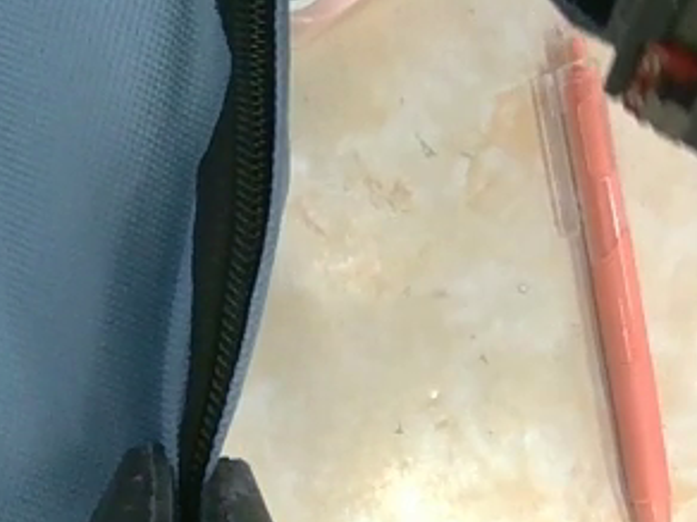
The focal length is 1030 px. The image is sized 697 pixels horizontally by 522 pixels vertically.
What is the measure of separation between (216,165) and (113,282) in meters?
0.023

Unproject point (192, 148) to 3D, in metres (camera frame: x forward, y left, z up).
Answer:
(0.155, 0.024, 0.017)

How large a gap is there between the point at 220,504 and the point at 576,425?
0.630 feet

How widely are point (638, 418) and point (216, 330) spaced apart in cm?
18.3

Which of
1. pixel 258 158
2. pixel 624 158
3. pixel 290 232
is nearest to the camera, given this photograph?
pixel 258 158

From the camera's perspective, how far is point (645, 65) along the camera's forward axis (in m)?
0.138

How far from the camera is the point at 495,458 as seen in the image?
0.930 feet

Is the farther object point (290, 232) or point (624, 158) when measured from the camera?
point (624, 158)

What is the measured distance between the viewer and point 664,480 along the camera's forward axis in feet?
0.966

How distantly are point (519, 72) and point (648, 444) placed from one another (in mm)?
108

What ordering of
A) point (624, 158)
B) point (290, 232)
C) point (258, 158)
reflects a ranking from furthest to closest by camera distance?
point (624, 158) → point (290, 232) → point (258, 158)

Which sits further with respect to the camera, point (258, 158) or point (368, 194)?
point (368, 194)

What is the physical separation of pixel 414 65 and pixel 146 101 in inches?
5.72

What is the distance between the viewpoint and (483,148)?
292mm

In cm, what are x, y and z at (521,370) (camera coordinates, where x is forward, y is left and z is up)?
(28.9, -4.6, -3.0)

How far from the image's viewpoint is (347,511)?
0.877 feet

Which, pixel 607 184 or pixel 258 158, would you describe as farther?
pixel 607 184

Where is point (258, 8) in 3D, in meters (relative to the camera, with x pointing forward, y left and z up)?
(0.148, 0.013, 0.035)

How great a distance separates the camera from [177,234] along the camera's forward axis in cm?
15.5

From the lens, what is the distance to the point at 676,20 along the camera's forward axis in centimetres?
12.9

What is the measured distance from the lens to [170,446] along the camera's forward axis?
0.495ft

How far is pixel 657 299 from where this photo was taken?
1.005 feet
